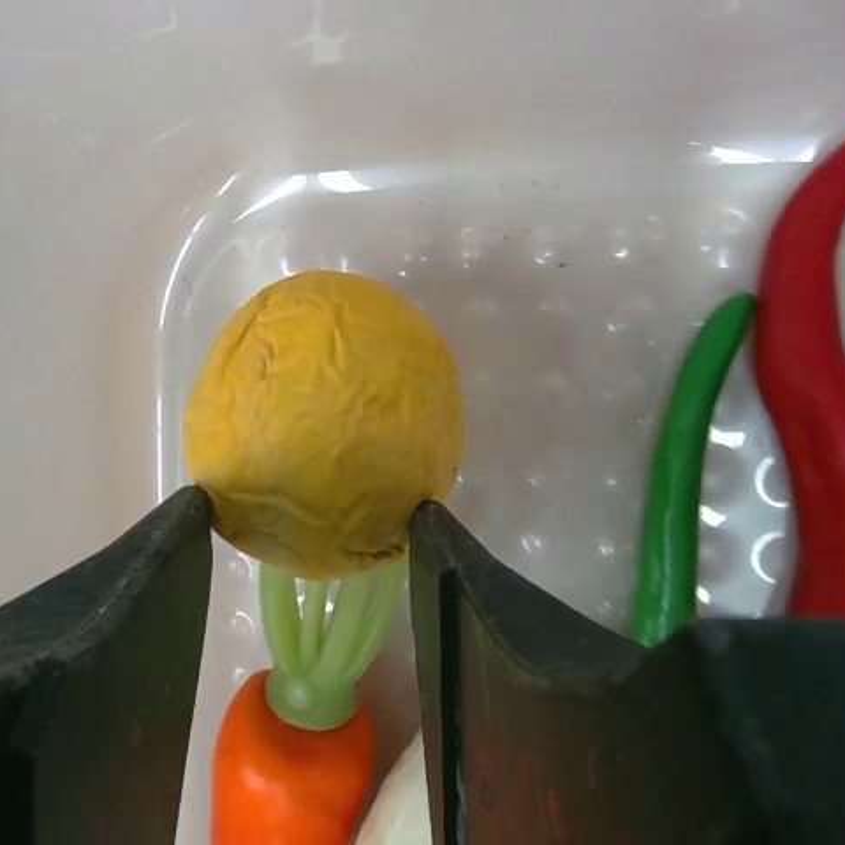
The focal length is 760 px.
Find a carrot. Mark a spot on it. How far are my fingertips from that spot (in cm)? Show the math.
Where the fingertips would meet: pixel (310, 510), depth ≈ 14.9 cm
Carrot: pixel (294, 749), depth ≈ 17.6 cm
Forward = object depth - fingertip depth = 17.6 - 14.9 = 2.7 cm
Right of the fingertips ≈ -0.5 cm
Down from the fingertips ≈ 5.9 cm
Total distance = √(forward² + right² + down²) = √(2.7² + (-0.5)² + 5.9²) = 6.5 cm
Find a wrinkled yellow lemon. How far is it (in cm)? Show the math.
Location: (324, 439)
Opposite edges: (268, 563), (388, 287)
Size in the image = √((388 - 268)² + (563 - 287)²) = 301 px
Actual size ≈ 5.7 cm
Distance = focal length · actual size / size in the image = 760 · 5.7 / 301 = 14.4 cm
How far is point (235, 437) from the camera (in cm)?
13.5
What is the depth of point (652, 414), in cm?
17.7
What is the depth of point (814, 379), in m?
0.152
